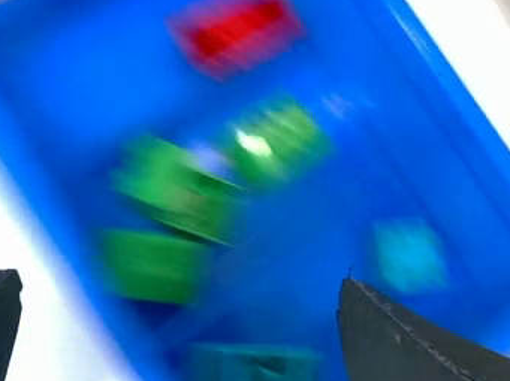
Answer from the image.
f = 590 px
Prompt: how much further does the gripper need to advance to be level with the red lego
A. 20.0 centimeters
B. 118.4 centimeters
C. 65.4 centimeters
D. 36.1 centimeters
Response: A. 20.0 centimeters

Prompt: Would you need to slide right to line up with the red lego?
A. No
B. Yes
Response: B. Yes

Prompt: left or right to line up w/ the green brick located at (154, 268)?
A. right
B. left
Response: B. left

Prompt: gripper pushed 4 centimeters where it points... still short of the green brick located at (154, 268)?
A. No
B. Yes
Response: B. Yes

Prompt: Hey, is the blue tray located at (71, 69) within 50 centimeters of your fingertips right now?
A. No
B. Yes
Response: B. Yes

